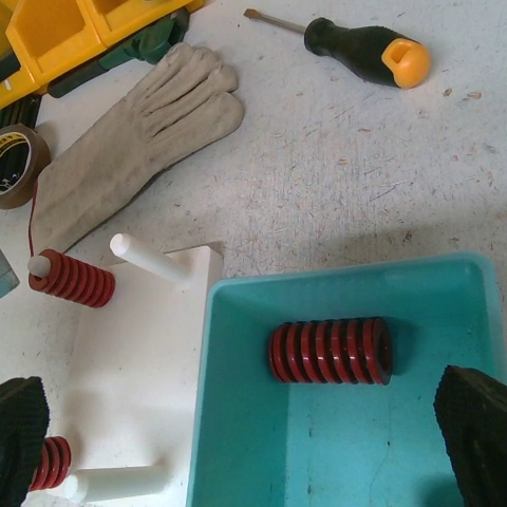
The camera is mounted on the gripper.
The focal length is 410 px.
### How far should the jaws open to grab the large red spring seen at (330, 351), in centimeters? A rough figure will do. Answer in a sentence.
The width of the large red spring seen at (330, 351) is 3 centimetres.

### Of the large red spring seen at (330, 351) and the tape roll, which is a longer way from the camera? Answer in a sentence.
Comparing the large red spring seen at (330, 351) with the tape roll, the object at greater depth is the tape roll.

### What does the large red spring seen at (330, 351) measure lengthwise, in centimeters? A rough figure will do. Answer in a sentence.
Lengthwise, the large red spring seen at (330, 351) comes in at around 6 centimetres.

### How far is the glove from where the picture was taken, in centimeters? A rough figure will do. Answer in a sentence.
In camera coordinates, the glove has a depth of 33 centimetres.

